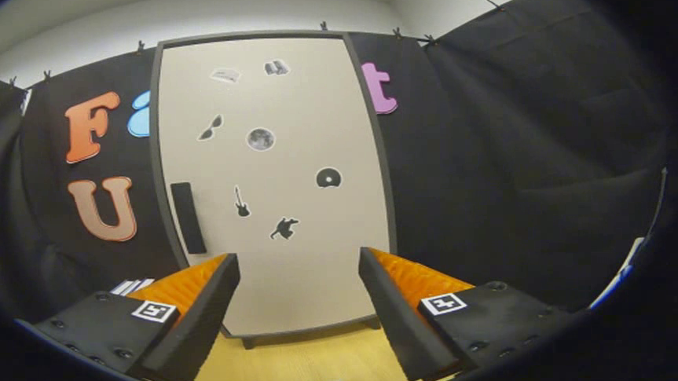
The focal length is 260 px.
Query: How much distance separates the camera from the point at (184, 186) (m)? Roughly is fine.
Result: About 0.33 m
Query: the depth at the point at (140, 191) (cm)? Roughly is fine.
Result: About 72 cm
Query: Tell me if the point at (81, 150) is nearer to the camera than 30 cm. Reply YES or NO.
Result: NO
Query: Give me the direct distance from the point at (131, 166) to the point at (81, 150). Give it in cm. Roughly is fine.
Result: About 28 cm
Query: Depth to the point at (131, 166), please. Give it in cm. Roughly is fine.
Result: About 71 cm
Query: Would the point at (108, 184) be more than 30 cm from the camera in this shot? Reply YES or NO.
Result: YES
